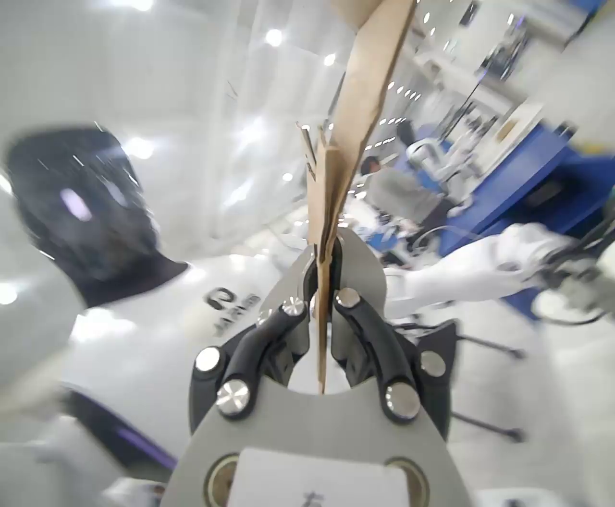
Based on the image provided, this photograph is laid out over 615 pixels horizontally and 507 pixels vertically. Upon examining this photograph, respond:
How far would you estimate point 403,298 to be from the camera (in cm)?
53.2

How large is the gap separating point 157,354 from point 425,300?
1.651ft

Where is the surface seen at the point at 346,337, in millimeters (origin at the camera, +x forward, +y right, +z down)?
(85, 12, 35)

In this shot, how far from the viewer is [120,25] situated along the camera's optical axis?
2.361 meters

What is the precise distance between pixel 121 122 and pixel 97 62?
699 millimetres

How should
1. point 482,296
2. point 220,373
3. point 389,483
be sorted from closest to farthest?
1. point 389,483
2. point 220,373
3. point 482,296

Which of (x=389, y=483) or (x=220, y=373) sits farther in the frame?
(x=220, y=373)

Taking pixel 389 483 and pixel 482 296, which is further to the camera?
pixel 482 296

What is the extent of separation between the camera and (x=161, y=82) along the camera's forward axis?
295.7 centimetres

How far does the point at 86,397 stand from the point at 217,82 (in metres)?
4.387

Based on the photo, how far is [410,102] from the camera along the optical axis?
6158 millimetres

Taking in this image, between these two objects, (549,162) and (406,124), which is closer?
(549,162)

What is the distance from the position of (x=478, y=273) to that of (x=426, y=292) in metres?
0.115

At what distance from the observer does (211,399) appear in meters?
0.061

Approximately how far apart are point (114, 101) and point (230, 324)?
13.064ft

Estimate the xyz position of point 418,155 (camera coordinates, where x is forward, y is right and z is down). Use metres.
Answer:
(2.091, 0.957, -0.796)

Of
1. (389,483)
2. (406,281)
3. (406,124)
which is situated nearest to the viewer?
(389,483)

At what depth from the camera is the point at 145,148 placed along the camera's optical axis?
319.8cm

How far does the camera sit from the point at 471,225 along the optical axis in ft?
3.348

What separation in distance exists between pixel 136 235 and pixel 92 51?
3.783 meters

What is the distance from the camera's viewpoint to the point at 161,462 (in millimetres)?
184

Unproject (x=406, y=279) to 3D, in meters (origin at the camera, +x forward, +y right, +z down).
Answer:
(0.543, 0.219, 0.086)

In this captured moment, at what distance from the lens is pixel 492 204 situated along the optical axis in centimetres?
95.2
